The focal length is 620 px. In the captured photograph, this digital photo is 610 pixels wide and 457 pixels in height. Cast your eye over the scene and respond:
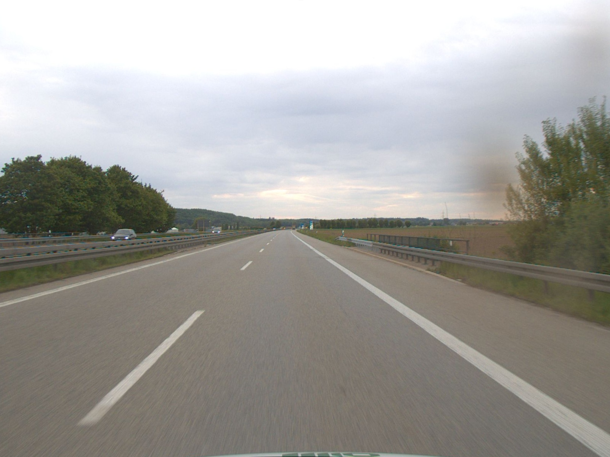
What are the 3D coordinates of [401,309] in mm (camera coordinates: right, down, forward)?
(1885, 1514, 12056)

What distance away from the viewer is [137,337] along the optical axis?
8.64 m

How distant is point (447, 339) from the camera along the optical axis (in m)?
8.83

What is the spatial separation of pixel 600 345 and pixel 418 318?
3154 mm

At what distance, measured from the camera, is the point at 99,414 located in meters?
5.09

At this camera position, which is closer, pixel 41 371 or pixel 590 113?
pixel 41 371

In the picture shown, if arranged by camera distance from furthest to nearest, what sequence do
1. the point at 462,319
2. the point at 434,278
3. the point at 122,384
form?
the point at 434,278, the point at 462,319, the point at 122,384

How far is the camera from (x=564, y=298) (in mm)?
12750

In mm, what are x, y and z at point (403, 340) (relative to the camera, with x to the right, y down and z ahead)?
(1386, 1500, 8650)

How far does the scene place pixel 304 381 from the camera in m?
6.25

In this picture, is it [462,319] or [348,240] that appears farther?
[348,240]

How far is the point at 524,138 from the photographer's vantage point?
28.2 metres

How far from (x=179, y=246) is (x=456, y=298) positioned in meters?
30.2

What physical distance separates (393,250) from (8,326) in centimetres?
2460

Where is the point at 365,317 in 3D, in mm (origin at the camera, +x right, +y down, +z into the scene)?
(1069, 1492, 10865)

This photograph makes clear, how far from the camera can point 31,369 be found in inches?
260

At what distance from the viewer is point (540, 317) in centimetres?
1138

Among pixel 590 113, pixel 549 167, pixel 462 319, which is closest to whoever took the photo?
pixel 462 319

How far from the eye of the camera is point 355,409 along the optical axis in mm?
5312

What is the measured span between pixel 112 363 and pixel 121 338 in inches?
61.5

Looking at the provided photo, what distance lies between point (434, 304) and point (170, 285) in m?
7.30

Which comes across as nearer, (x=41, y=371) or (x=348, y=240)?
(x=41, y=371)

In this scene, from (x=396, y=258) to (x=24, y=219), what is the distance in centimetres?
5232
